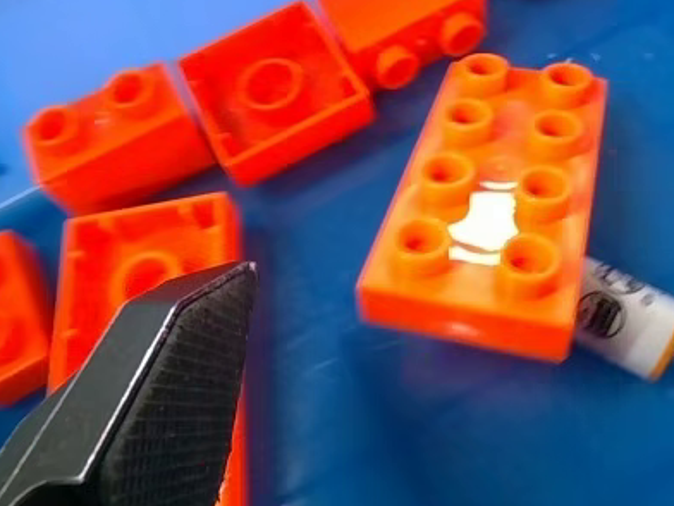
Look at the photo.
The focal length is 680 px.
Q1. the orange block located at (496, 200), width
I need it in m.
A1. approximately 0.032 m

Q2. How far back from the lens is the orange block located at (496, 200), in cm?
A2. approximately 11.5 cm

